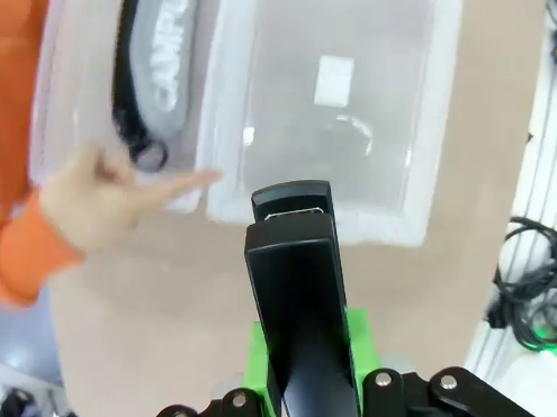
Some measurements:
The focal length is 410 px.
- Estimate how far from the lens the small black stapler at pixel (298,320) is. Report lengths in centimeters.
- around 12.0 centimeters
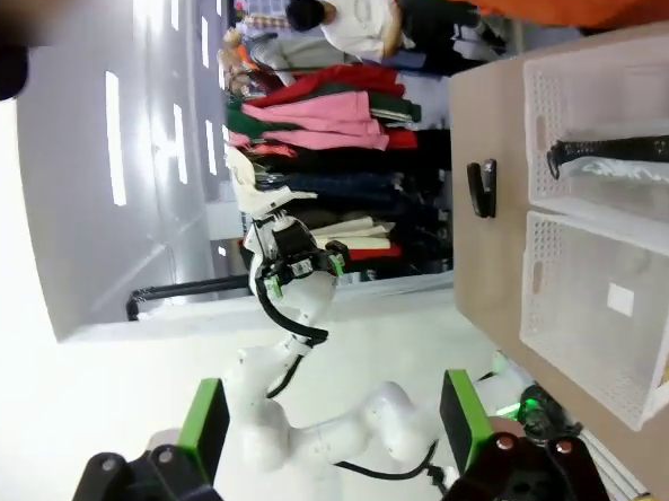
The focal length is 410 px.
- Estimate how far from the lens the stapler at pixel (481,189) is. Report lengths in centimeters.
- around 78.5 centimeters
